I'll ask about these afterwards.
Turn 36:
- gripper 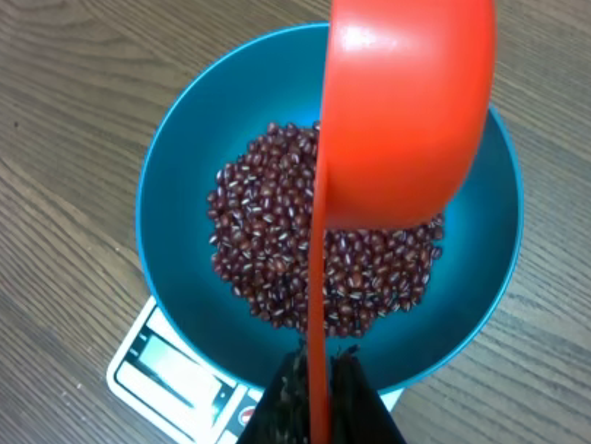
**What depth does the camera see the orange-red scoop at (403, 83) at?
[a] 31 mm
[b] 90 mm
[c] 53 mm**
b

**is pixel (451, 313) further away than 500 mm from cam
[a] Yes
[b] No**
b

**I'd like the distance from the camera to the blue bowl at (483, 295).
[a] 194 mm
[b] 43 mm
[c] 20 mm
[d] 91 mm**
a

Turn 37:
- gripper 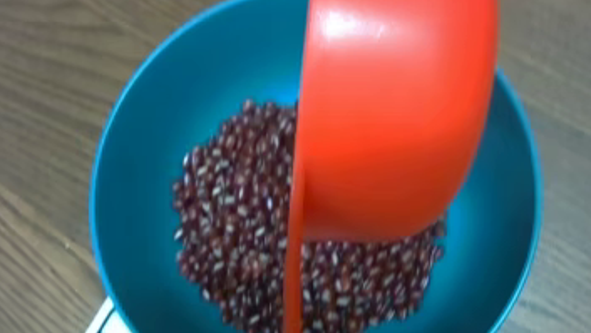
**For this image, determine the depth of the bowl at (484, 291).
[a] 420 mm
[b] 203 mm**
b

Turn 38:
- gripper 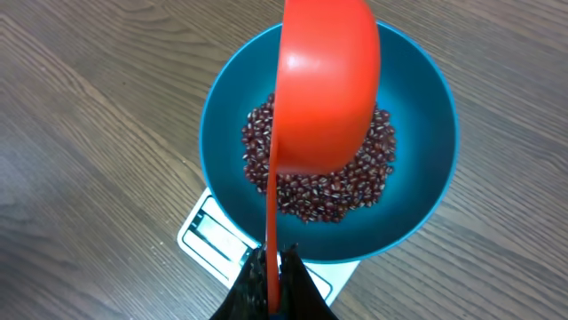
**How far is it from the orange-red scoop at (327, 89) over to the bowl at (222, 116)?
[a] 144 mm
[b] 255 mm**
a

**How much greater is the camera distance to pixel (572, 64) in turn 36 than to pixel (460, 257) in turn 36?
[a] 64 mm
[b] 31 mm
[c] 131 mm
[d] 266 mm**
a

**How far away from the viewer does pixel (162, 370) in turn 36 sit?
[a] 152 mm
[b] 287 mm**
b

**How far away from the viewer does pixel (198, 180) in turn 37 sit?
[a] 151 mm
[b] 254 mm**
b

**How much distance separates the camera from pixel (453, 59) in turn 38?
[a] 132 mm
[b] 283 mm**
b

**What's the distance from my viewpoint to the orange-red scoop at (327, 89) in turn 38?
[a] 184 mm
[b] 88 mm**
b

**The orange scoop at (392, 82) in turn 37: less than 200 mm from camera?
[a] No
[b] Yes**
b

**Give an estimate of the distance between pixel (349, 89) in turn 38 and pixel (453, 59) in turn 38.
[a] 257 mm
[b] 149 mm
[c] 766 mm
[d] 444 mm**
a

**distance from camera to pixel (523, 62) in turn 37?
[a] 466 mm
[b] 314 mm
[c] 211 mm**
b

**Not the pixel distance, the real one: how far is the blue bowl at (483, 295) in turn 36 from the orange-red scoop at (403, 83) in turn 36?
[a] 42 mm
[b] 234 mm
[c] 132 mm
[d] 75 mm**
c

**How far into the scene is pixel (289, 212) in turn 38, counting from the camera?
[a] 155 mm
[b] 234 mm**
b

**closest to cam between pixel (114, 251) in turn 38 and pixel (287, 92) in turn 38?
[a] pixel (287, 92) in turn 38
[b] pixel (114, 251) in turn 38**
a

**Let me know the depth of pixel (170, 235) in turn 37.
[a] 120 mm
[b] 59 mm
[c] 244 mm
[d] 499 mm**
c

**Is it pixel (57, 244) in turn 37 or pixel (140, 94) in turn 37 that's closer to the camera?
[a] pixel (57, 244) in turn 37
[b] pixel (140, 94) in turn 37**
b

